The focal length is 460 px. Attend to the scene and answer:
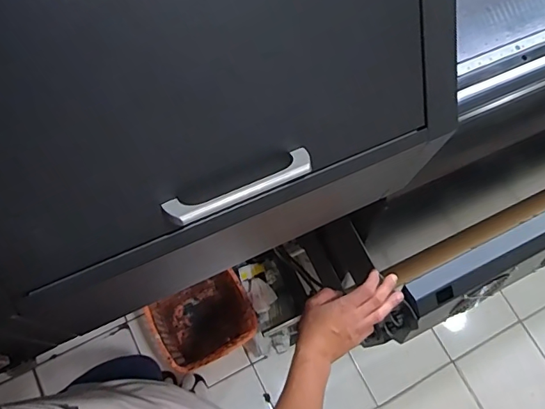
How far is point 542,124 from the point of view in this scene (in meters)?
0.720

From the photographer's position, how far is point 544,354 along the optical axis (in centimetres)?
167.5

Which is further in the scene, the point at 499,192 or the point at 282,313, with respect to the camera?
the point at 282,313

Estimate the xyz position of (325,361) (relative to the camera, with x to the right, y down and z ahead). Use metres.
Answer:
(0.075, 0.224, 0.658)

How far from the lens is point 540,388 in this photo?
1.637m

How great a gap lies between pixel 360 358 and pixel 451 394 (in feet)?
1.103

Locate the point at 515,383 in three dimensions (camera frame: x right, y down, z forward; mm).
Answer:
(866, 638, 1648)

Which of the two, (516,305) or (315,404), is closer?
(315,404)

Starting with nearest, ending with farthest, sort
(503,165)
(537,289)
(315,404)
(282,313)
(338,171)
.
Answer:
(338,171), (315,404), (503,165), (282,313), (537,289)

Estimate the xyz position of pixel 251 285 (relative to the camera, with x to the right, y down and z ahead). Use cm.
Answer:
(-6.6, 24.9, 141.2)

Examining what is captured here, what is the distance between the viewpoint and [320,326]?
0.678 meters

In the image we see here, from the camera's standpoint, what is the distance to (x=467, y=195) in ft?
3.570

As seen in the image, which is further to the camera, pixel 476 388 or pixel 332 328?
pixel 476 388

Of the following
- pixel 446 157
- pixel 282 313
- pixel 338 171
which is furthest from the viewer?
pixel 282 313

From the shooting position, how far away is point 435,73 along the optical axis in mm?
395

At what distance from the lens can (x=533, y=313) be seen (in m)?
1.728

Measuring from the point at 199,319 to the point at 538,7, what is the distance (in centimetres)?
128.1

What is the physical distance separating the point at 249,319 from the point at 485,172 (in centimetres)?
73.8

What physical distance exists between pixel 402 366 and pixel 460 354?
0.233 m

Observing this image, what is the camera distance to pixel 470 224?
1.094m

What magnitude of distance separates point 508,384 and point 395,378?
0.441 metres

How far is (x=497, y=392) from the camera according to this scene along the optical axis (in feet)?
5.385

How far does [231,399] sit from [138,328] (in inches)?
15.13
